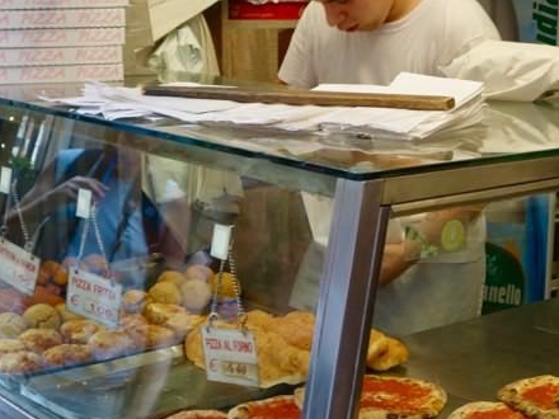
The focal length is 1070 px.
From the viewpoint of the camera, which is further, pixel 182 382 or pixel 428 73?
pixel 428 73

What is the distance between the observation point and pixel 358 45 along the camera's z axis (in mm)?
2850

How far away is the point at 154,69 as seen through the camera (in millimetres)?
2747

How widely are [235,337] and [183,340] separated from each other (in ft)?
0.43

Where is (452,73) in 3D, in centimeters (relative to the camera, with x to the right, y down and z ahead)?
(35, -28, 213)

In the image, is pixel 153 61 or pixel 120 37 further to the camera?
pixel 153 61

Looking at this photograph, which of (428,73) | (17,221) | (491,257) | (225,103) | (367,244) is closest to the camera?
(367,244)

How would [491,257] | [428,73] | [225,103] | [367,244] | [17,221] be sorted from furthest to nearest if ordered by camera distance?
[491,257] → [428,73] → [17,221] → [225,103] → [367,244]

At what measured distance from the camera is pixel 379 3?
2701 mm

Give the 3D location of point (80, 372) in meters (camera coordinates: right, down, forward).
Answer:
(-0.33, 0.27, 1.83)

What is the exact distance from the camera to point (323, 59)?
2966 mm

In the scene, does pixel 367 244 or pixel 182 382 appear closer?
pixel 367 244

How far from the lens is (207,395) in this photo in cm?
174

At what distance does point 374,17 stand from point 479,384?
118 cm

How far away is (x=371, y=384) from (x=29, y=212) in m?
0.76

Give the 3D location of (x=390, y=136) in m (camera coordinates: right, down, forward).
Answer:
(0.15, -0.10, 1.40)

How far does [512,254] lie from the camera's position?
3276 millimetres

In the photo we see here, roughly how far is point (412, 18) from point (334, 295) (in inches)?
65.5

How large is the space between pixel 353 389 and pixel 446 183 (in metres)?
0.26

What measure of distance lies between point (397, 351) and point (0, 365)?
697 millimetres

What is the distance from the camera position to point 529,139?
1.45 metres

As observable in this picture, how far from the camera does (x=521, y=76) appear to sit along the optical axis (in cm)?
202

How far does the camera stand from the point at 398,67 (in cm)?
276
